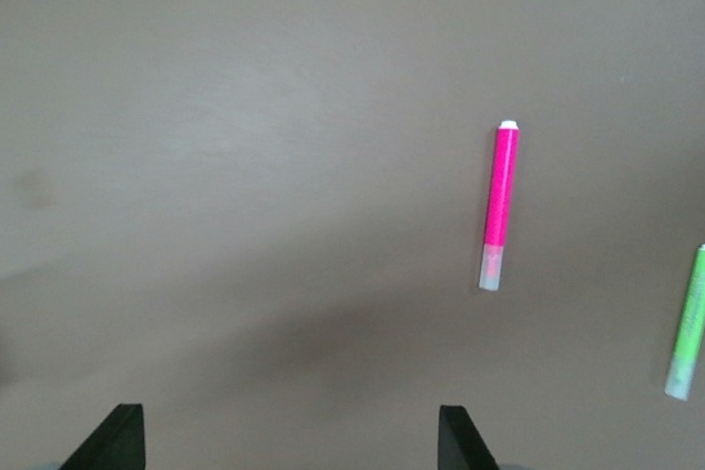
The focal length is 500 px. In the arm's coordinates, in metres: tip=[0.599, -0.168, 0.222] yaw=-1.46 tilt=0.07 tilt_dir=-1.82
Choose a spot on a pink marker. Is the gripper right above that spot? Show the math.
Pink marker: at (507, 131)
Where the gripper would land: (291, 278)
Error right in the image ≈ 0.164 m
Error up in the image ≈ 0.109 m
Image right, in the arm's axes = (cos(yaw), sin(yaw)) = (cos(-1.46), sin(-1.46)) = (0.111, -0.994)
Image up, in the arm's axes = (-sin(yaw), cos(yaw)) = (0.994, 0.111)
Move = error right × image right + error up × image up = 0.164 × (0.111, -0.994) + 0.109 × (0.994, 0.111) = (0.127, -0.151) m
Target = tip + move = (0.599, -0.168) + (0.127, -0.151) = (0.726, -0.319) m
Distance to move = √(0.127² + (-0.151)²) = 0.197 m
Lined up (within 0.02 m)? 0.197 ≥ 0.02, so no
